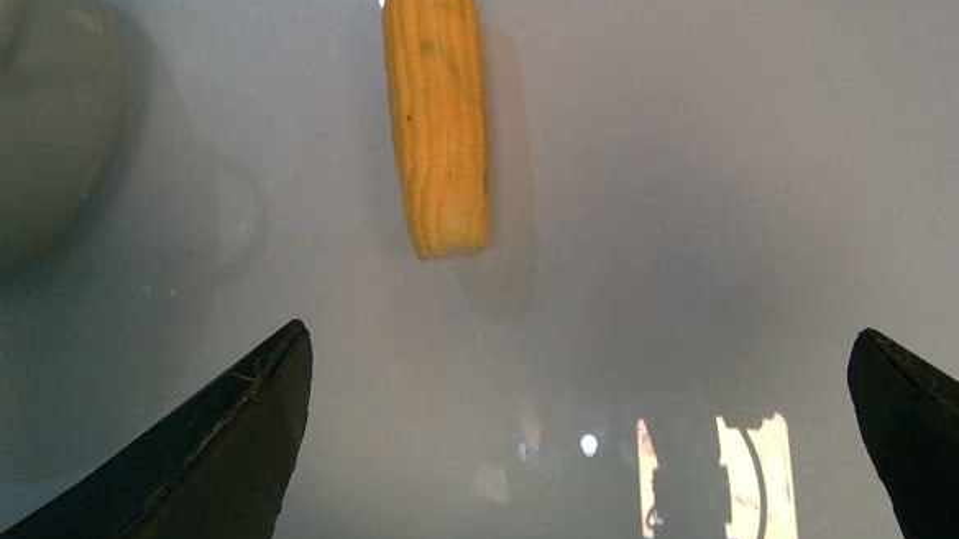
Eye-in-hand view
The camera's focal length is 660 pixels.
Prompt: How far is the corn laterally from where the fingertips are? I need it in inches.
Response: Estimate: 2.0 inches to the left.

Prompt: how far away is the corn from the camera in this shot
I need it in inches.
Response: About 12.3 inches from the camera.

